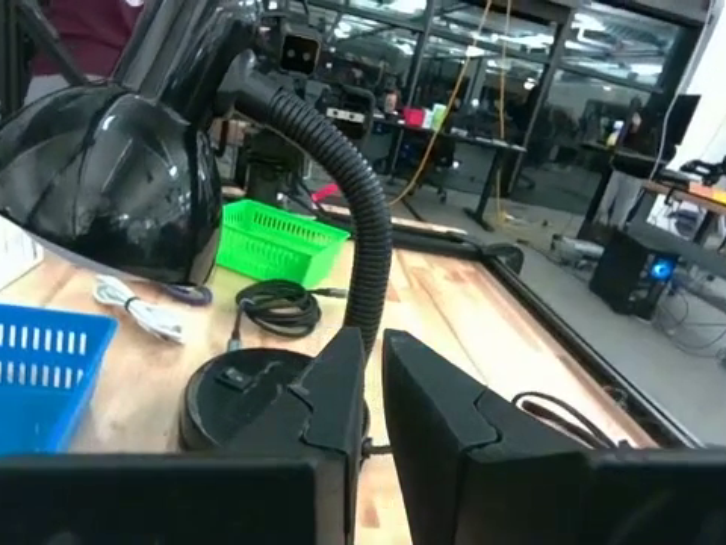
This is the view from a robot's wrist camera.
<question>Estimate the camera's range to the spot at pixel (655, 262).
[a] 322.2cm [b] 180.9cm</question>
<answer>[a] 322.2cm</answer>
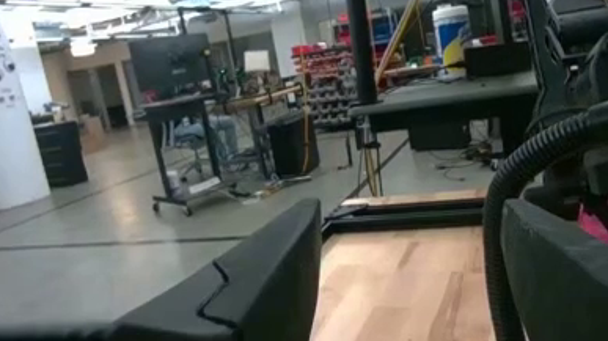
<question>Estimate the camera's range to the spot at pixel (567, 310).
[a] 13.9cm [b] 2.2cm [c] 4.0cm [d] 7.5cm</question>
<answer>[d] 7.5cm</answer>
